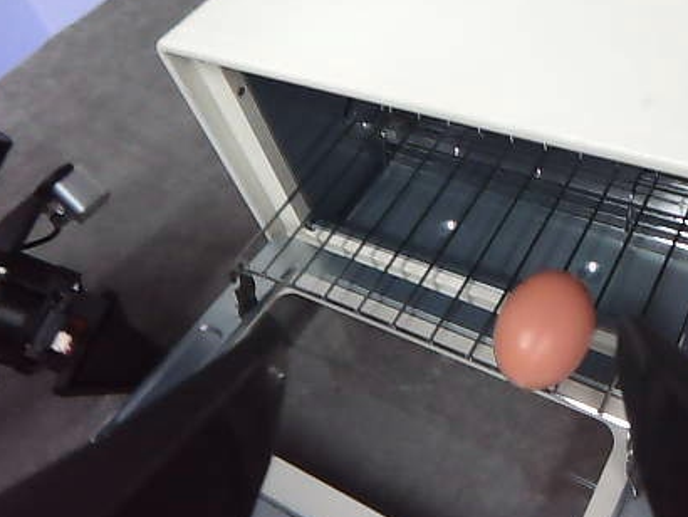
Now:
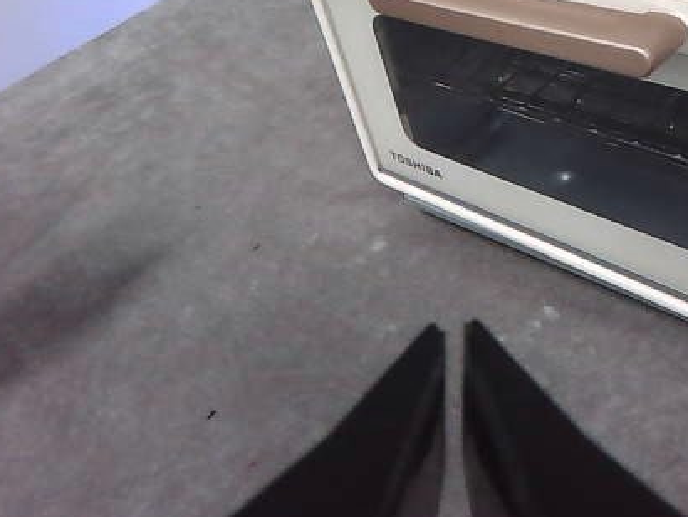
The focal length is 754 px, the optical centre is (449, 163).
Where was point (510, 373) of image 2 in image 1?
on the gripper
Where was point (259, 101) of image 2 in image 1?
[151, 164]
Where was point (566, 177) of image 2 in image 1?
[449, 226]
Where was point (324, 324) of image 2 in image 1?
hidden
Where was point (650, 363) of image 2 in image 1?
[536, 400]
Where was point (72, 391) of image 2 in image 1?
hidden
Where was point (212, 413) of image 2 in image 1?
hidden
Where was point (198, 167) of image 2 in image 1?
[99, 243]
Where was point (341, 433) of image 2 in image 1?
on the gripper
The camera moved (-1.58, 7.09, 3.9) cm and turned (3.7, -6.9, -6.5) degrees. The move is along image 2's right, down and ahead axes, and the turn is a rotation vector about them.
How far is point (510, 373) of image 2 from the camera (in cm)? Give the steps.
In image 1: it moves with the camera, so can't triangulate
Estimated depth ≈ 9.9 cm
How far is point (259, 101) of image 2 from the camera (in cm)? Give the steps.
In image 1: (151, 164)
Lens distortion: small
With the camera's turn undone = (151, 164) rotated by (-3.7, 6.9, 6.5) degrees = (250, 184)
Disparity in y = 184 - 101 = 83 px
Pixels from centre = 184 - 163 = 21 px
Depth = (focal length × move down - pixels from centre × move ahead) / disparity = (754 × 7.09 - 21 × 3.9) / 83 = (5345.86 - 81.9) / 83 = 5263.96 / 83 = 63.4 cm
